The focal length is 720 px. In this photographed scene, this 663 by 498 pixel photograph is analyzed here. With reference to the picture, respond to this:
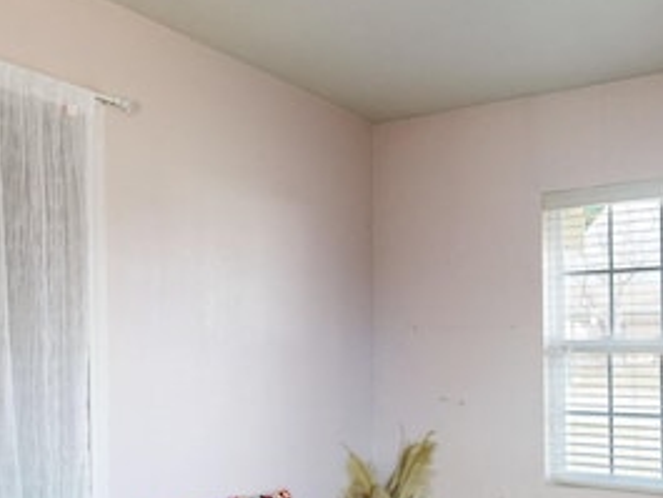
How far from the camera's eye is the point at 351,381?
352cm

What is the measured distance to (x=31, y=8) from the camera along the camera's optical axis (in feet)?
7.83

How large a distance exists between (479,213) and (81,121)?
179 centimetres

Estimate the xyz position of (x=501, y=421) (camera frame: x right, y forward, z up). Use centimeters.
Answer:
(80, 322, -81)

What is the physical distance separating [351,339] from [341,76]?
4.03ft

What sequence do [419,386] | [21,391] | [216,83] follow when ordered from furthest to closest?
[419,386] → [216,83] → [21,391]

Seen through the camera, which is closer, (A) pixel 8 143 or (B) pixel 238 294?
(A) pixel 8 143

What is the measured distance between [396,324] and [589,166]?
120 cm

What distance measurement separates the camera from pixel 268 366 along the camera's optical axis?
3071 mm

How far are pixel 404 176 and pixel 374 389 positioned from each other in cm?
109

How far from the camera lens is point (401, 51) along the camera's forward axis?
2890mm

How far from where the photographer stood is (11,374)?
7.05 feet

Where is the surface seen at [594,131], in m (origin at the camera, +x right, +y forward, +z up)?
(1.15, 3.12, 0.50)

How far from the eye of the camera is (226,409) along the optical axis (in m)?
2.85

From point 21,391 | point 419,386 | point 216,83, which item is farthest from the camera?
point 419,386

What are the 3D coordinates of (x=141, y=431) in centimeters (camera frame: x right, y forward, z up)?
(-64, 251, -64)

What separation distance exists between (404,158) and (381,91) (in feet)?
1.52

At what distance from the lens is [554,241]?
3217 mm

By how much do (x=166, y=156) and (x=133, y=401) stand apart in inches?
34.7

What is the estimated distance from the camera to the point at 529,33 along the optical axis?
2660 millimetres

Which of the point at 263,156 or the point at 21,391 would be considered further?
the point at 263,156

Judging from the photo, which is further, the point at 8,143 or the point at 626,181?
the point at 626,181

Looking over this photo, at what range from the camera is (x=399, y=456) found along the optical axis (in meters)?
3.51
